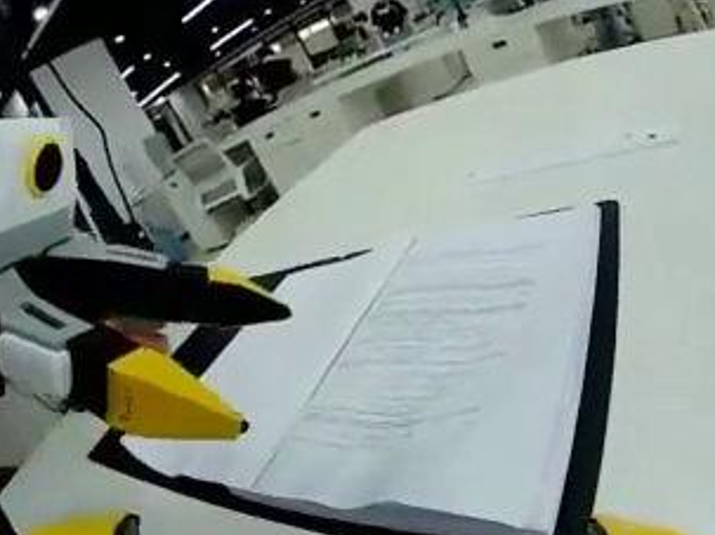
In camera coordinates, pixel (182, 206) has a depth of 143.4 in.
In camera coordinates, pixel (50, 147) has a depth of 7.4 in.
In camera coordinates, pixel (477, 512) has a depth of 7.8 in.
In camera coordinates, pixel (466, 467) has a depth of 8.9 in.
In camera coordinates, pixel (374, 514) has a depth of 9.1 in.
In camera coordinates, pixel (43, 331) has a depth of 6.2 in.
